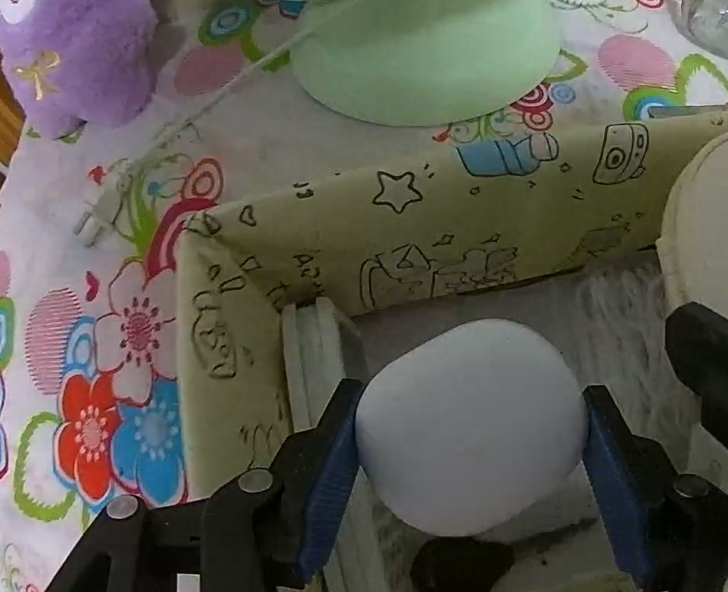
[request] Kindly provide the distance between the spot at 218,329 and the spot at 317,520. Measure in cm. Just the number.
[reply] 6.7
[request] Estimate how far from the lens the spot at 584,38 is. Measure in cm. Just the number.
[reply] 24.9
[request] What's the depth to the spot at 521,117? Measure in cm. Just the number.
[reply] 23.5
[request] Could you estimate how far the spot at 317,520 is from the camera? Measure in cm. Just the number.
[reply] 7.7
[request] What's the z-distance of the spot at 566,410 from the camera? Measure in cm. Just the number.
[reply] 9.3
[request] In this picture, how far from the camera is the spot at 459,532? Measure in cm. Just the number.
[reply] 9.4
